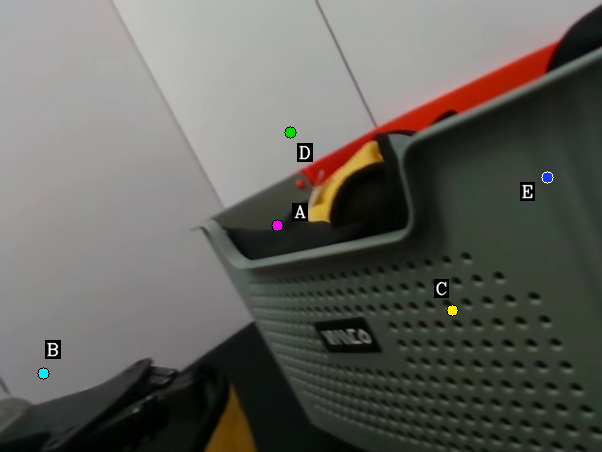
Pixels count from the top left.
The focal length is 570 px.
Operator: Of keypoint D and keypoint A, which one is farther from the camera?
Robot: keypoint D
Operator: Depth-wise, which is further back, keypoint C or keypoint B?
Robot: keypoint B
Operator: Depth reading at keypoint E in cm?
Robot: 19.9 centimetres
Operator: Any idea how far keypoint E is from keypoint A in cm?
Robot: 32.6 centimetres
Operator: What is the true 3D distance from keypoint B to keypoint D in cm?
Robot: 44.5 centimetres
